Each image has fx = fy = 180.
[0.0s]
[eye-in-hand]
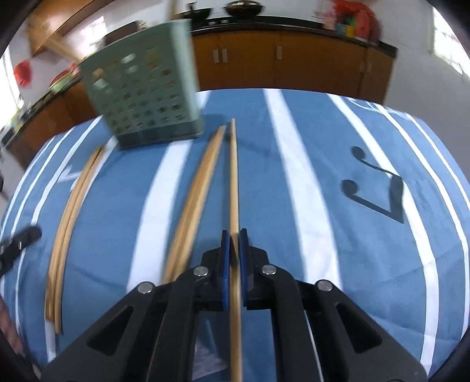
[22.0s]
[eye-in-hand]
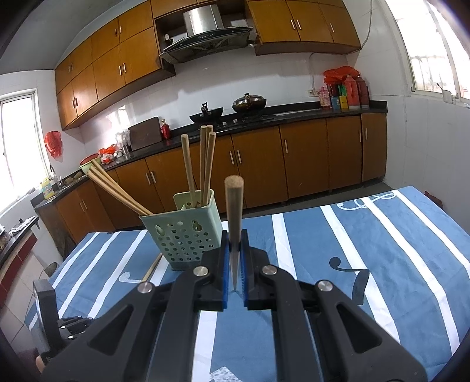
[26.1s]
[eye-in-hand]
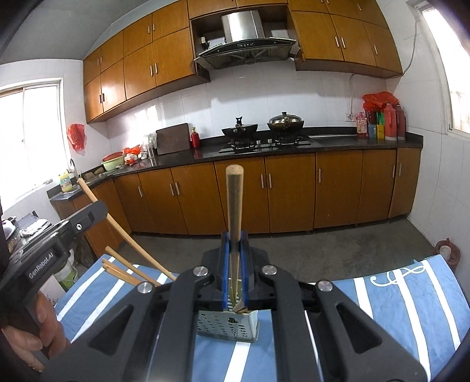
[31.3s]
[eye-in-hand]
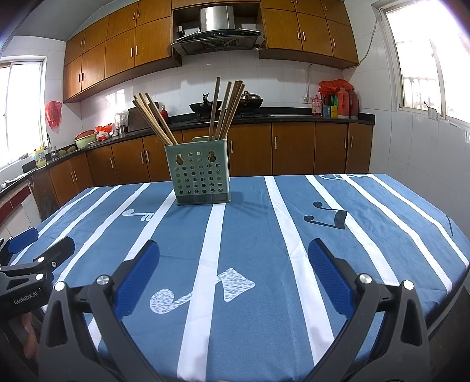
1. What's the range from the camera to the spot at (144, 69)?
57.4 in
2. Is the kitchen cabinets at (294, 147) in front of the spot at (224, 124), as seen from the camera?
No
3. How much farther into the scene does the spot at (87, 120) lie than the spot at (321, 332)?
64.7 in
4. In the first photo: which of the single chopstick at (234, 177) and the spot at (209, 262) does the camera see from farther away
The single chopstick at (234, 177)
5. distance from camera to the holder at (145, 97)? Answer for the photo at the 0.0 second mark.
6.3 in
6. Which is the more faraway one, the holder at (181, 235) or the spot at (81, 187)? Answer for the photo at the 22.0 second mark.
The spot at (81, 187)
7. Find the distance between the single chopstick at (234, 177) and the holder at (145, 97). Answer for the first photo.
5.2 in
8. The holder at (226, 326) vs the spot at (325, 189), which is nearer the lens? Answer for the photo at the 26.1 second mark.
The holder at (226, 326)
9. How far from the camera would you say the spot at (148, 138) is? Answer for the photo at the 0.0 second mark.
8.2 in
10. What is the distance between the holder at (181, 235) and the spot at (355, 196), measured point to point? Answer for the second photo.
65.6 in
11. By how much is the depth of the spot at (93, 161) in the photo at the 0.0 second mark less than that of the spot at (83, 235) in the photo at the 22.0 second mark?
40.4 in
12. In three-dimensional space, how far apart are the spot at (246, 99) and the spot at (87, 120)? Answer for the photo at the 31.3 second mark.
87.2 in
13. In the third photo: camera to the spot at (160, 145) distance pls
74.5 in
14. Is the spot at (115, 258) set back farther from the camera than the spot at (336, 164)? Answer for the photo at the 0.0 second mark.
No
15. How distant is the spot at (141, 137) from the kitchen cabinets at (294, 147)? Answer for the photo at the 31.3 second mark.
54.0 in
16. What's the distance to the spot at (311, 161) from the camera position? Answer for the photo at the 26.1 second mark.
48.0 in
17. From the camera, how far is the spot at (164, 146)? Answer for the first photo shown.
8.2 in
